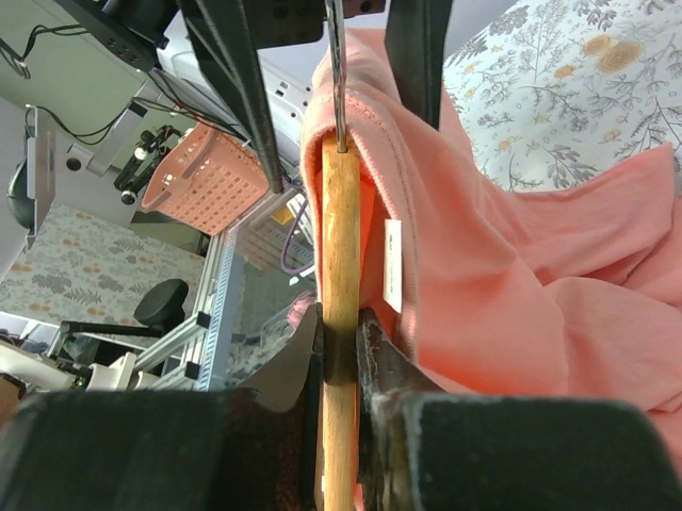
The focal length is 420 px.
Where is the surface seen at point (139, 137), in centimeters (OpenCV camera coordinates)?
(-66.3, -39.5, 133.3)

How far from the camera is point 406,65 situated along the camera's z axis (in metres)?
0.172

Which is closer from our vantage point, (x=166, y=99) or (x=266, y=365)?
(x=266, y=365)

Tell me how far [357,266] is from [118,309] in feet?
7.318

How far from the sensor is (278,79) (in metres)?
0.444

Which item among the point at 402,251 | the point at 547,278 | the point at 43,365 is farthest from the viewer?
the point at 43,365

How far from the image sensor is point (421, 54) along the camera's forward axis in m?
0.157

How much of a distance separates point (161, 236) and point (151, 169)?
54.17 inches

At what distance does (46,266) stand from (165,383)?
5.337 ft

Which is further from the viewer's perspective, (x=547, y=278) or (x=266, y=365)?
(x=547, y=278)

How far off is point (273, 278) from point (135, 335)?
4.079 feet

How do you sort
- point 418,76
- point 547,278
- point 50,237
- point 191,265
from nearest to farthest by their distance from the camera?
point 418,76, point 547,278, point 50,237, point 191,265

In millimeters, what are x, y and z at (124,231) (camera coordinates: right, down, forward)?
(-1243, -162, 2334)

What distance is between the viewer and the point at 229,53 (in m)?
0.143

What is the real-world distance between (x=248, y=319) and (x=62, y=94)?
227.4 centimetres

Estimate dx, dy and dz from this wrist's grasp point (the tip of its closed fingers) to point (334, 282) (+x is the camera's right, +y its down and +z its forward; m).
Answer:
(-0.003, -0.012, -0.023)

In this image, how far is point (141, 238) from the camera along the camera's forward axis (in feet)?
7.798

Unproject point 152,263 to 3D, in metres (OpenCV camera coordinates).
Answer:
(-1.075, 0.018, 2.325)

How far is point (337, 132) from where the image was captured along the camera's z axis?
0.122m

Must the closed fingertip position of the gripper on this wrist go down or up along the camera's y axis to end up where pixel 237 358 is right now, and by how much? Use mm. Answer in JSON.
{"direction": "down", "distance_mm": 147}

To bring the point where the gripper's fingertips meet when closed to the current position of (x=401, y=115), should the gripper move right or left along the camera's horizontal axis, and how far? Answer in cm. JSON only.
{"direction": "right", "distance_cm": 2.1}

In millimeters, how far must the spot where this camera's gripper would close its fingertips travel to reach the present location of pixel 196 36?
136

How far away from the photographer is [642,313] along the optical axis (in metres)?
0.278

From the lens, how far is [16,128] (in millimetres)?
2198

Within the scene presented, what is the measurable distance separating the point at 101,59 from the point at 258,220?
188.4cm

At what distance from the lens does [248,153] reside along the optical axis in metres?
0.852
